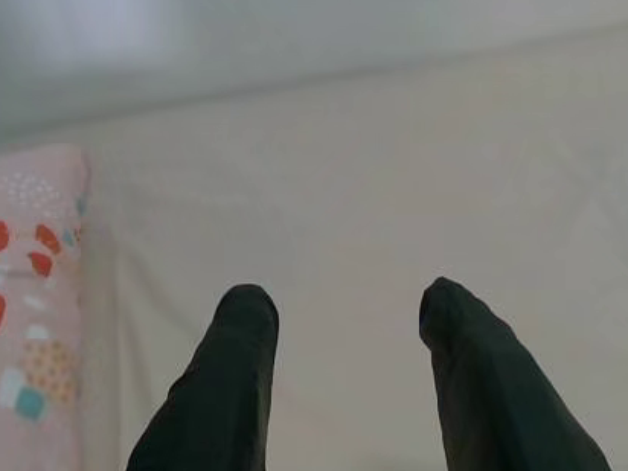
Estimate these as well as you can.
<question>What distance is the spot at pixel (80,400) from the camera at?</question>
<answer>52 cm</answer>
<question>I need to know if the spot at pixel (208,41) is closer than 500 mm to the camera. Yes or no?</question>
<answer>no</answer>
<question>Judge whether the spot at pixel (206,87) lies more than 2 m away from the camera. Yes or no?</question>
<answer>no</answer>
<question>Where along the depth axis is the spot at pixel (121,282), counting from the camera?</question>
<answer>68 cm</answer>
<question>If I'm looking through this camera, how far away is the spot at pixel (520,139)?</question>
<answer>80 cm</answer>
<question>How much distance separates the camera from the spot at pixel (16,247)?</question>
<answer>55 cm</answer>
